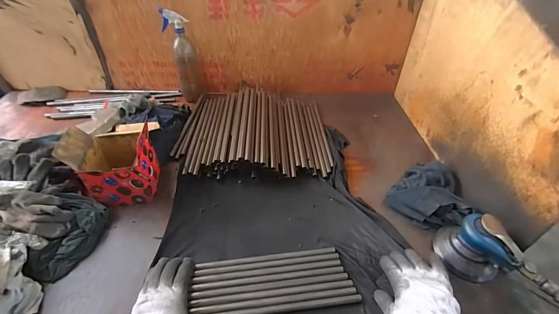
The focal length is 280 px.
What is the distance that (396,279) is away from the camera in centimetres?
47.9

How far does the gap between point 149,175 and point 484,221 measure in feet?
2.34

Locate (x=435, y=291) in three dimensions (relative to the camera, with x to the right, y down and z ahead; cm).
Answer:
(25.1, 21.6, 44.9)

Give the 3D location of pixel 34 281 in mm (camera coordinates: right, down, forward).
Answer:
(-451, 228, 515)

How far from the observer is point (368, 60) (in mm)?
1000

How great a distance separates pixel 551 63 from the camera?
0.47 m

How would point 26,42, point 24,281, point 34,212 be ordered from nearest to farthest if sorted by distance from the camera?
point 24,281, point 34,212, point 26,42

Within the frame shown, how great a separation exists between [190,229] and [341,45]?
76.7 cm

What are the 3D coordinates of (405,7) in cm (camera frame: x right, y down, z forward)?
(39.7, -47.2, 88.5)

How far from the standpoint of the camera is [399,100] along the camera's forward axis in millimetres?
1017

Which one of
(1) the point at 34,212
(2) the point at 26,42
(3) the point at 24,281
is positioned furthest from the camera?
(2) the point at 26,42

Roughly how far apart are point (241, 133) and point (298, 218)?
0.28m

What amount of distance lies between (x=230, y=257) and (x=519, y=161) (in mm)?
595

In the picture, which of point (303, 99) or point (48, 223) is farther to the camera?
point (303, 99)

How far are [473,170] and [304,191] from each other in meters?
0.39

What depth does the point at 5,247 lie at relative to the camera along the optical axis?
0.52 metres

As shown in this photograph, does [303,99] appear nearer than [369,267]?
No

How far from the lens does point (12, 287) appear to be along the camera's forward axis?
1.583ft

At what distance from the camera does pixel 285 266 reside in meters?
0.56

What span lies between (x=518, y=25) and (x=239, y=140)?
0.63 meters

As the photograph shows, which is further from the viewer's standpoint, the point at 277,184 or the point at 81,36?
the point at 81,36

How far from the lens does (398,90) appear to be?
1029 millimetres

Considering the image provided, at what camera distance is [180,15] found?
0.88 meters
